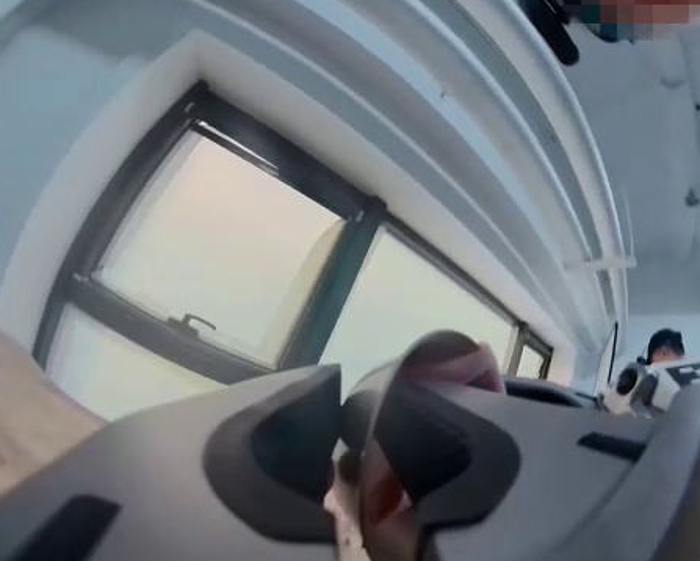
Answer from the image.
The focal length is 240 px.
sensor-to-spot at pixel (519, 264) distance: 1161 millimeters
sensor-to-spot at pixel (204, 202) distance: 765 millimeters
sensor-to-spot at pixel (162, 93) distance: 505 millimeters
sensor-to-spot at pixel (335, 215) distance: 957 millimeters
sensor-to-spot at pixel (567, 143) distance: 517 millimeters
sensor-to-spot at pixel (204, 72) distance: 594 millimeters
